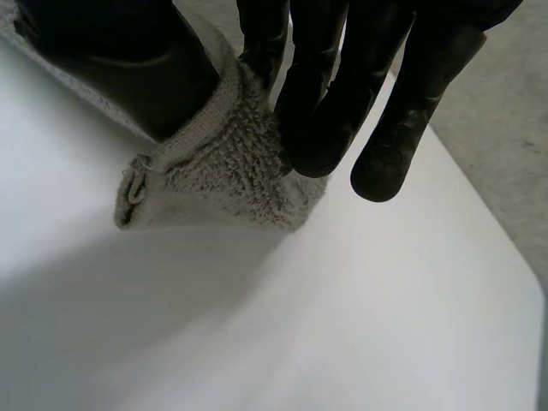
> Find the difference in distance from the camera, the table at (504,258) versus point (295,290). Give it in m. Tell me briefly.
Around 0.294 meters, I think.
